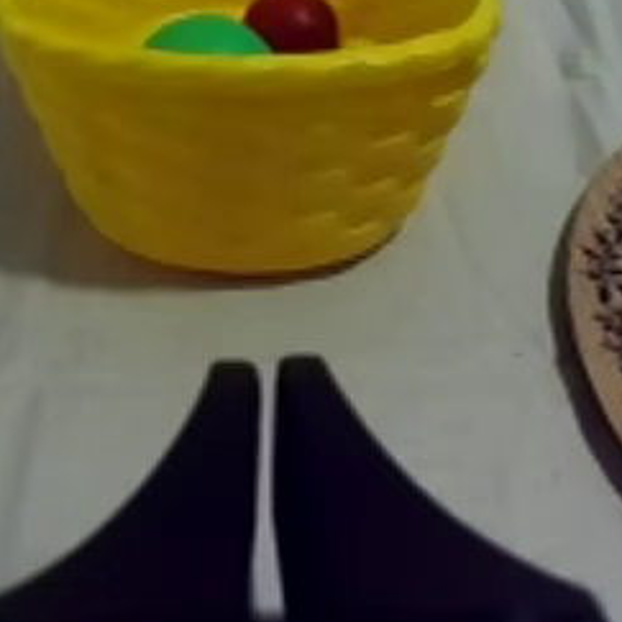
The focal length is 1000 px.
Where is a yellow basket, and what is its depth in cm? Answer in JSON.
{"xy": [247, 162], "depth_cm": 33.1}
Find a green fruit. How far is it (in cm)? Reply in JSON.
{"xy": [211, 26], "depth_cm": 42.5}
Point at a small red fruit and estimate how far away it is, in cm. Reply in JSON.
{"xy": [293, 19], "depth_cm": 45.0}
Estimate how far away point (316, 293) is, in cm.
37.9
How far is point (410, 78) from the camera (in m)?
0.32
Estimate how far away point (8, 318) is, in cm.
37.0
